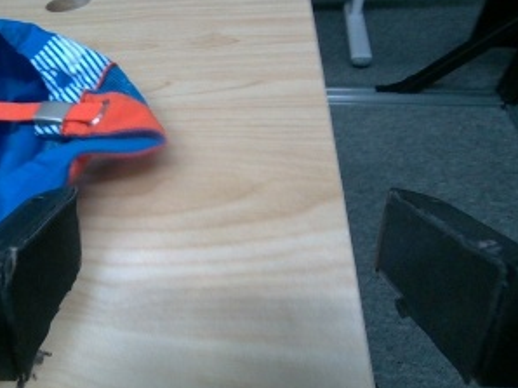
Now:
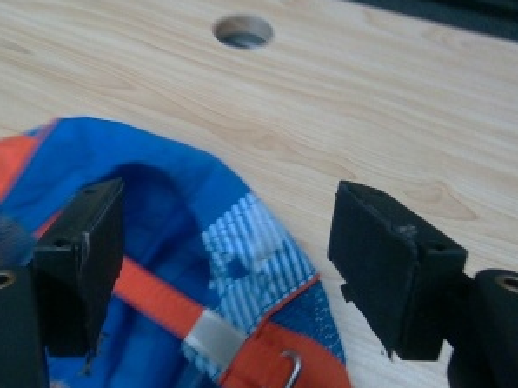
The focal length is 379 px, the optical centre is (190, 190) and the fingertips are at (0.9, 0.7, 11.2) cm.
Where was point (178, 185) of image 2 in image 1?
[6, 37]
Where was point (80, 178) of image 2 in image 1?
out of view
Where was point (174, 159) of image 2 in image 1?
out of view
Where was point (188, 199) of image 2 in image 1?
[18, 46]
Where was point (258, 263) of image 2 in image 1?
[72, 66]
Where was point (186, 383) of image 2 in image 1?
[45, 148]
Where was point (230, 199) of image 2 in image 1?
[45, 39]
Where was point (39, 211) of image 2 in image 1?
out of view
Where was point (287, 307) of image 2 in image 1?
[101, 87]
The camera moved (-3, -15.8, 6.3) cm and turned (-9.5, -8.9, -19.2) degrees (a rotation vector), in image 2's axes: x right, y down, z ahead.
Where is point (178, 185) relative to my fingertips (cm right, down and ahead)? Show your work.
Match in image 1: (6, 37)
Lens distortion: small
With the camera's turn undone = (6, 37) rotated by (9.5, 8.9, 19.2) degrees = (132, -77)
Parallax in y = -77 - 185 = -262 px
Pixels from centre = -77 - 190 = -267 px
Depth = (focal length * move down - pixels from centre * move ahead) / parallax = (379 * (-15.8) - (-267) * 6.3) / (-262) = (-5988.2 - (-1682.1)) / (-262) = -4306.1 / (-262) = 16.4 cm
Right of the camera = (x - centre x) * depth / focal length = (178 - 190) * 16.4 / 379 = -0.5 cm
Down from the camera = (y - centre y) * depth / focal length = (185 - 190) * 16.4 / 379 = -0.2 cm
From the fingertips = (right, down, depth) - fingertips = (-0.5, -0.2, 16.4) - (0.9, 0.7, 11.2) = (-1.4, -0.9, 5.2) cm
Between the fingers? no
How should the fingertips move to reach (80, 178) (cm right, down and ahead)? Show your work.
Match in image 1: out of view, so can't triangulate
Estimated depth: about 16.7 cm
Right of the camera = (x - centre x) * depth / focal length = (80 - 190) * 16.7 / 379 = -4.8 cm
Down from the camera = (y - centre y) * depth / focal length = (178 - 190) * 16.7 / 379 = -0.5 cm
From the fingertips = (right, down, depth) - fingertips = (-4.8, -0.5, 16.7) - (0.9, 0.7, 11.2) = (-5.7, -1.2, 5.5) cm
Between the fingers? no
